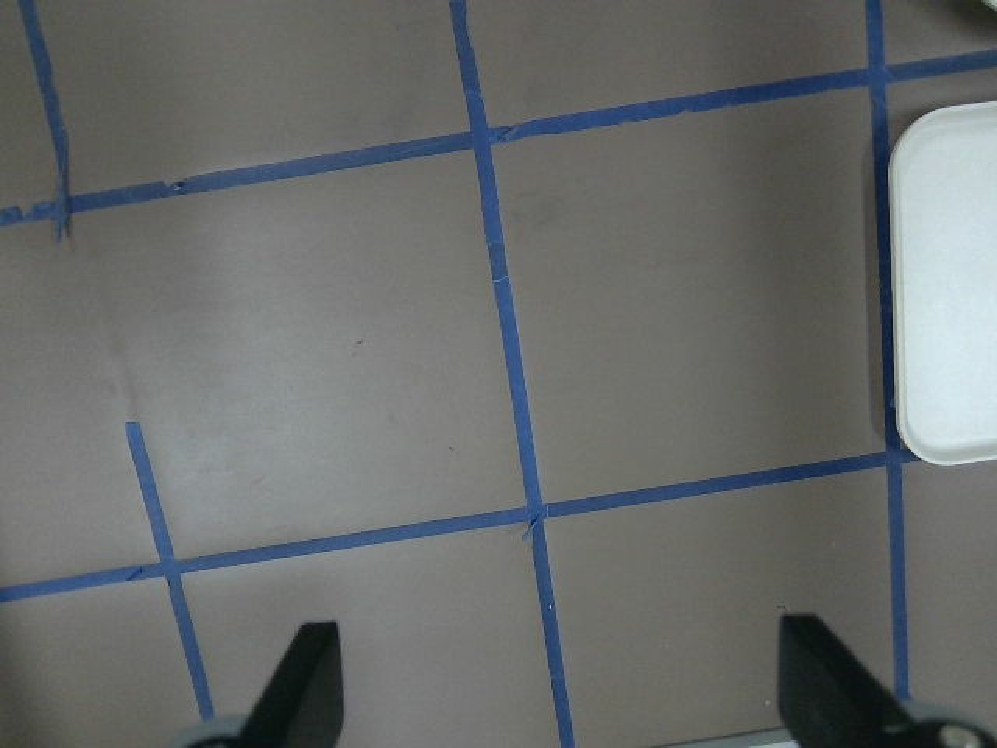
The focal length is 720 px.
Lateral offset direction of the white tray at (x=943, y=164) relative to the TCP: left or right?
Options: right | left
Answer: right
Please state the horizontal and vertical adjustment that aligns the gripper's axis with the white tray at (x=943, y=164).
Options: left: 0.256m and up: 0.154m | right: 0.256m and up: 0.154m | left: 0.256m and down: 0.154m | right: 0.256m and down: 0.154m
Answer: right: 0.256m and up: 0.154m
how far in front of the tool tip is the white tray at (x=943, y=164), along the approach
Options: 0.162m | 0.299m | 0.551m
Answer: 0.299m
